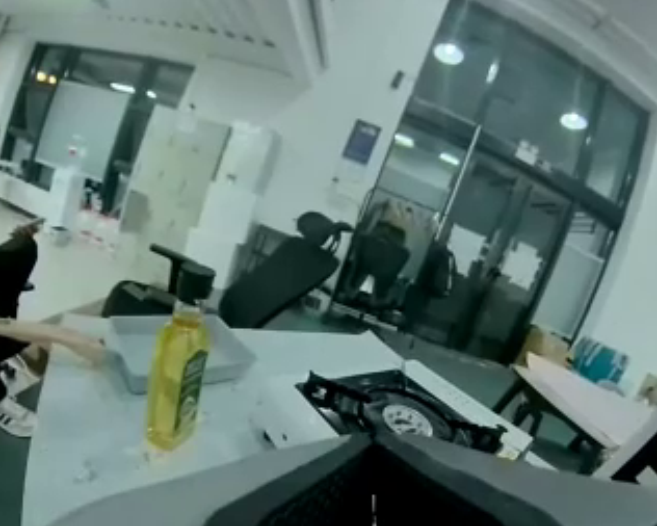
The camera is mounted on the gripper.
| extra camera distance the spot at (649, 208) compared to the spot at (194, 267) | 2.7 m. |
| the spot at (406, 163) camera depth | 3.5 m. |
| the spot at (215, 252) camera depth | 3.0 m. |
| closer to camera (the spot at (84, 267) vs the spot at (196, 429)) | The spot at (196, 429). |
